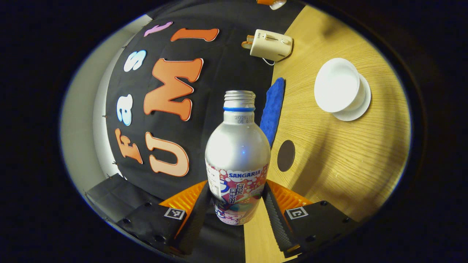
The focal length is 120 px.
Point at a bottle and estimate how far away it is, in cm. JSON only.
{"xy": [238, 152], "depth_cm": 8.6}
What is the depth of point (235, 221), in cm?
10.8
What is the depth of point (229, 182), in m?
0.09
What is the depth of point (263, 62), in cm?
49.5
